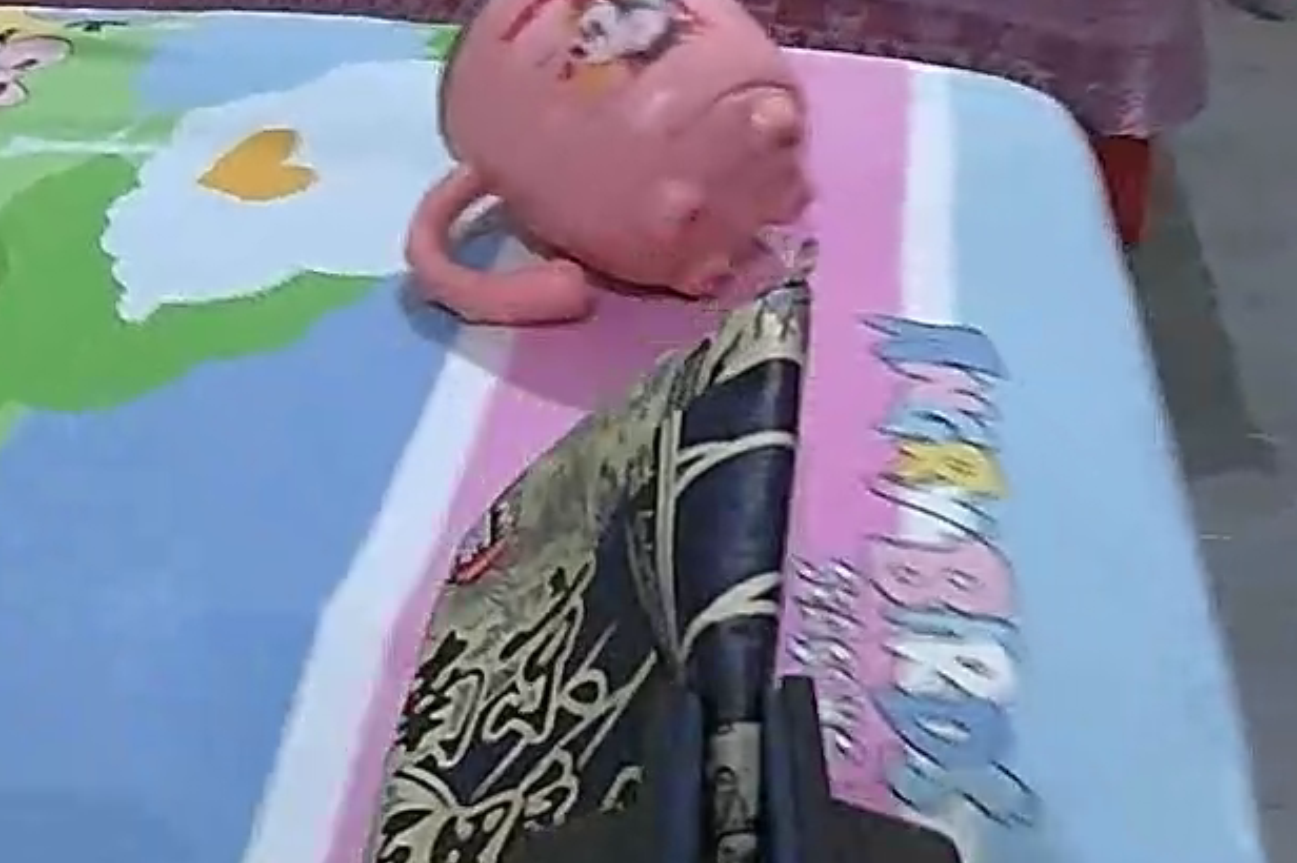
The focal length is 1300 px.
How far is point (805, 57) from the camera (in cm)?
43.7
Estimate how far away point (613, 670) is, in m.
0.135
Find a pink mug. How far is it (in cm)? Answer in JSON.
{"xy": [617, 102], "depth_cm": 28.6}
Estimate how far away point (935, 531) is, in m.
0.259
